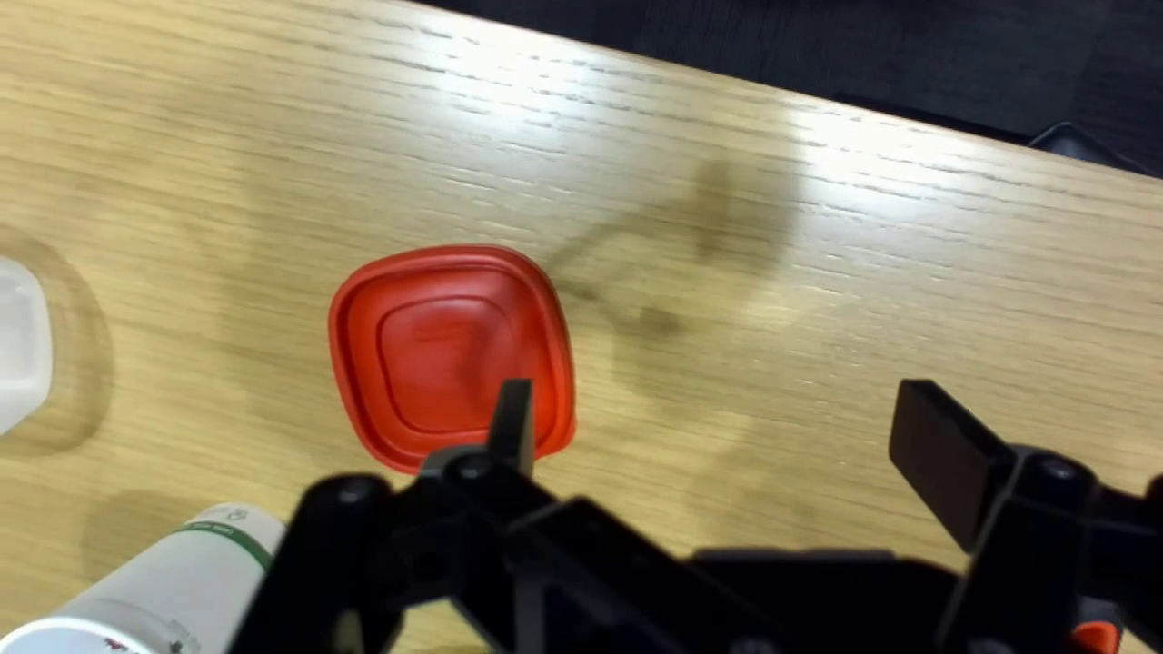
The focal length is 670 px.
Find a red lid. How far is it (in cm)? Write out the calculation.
Location: (442, 354)
Edge pixels: (334, 370), (569, 343)
Size in pixels = √((569 - 334)² + (370 - 343)²) = 237 px
Real size ≈ 11.6 cm
Depth = focal length × real size / size in pixels = 670 × 11.6 / 237 = 32.8 cm
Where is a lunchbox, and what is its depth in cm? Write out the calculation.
Location: (18, 345)
Edge pixels: (26, 268), (26, 416)
Size in pixels = 416 - 268 = 148 px
Real size ≈ 7.3 cm
Depth = focal length × real size / size in pixels = 670 × 7.3 / 148 = 33.0 cm
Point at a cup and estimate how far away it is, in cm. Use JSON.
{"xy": [173, 580], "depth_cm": 29.0}
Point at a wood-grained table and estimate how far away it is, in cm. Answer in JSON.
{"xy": [227, 183], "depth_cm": 31.2}
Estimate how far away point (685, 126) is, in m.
0.29
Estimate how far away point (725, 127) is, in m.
0.29
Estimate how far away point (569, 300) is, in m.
0.31
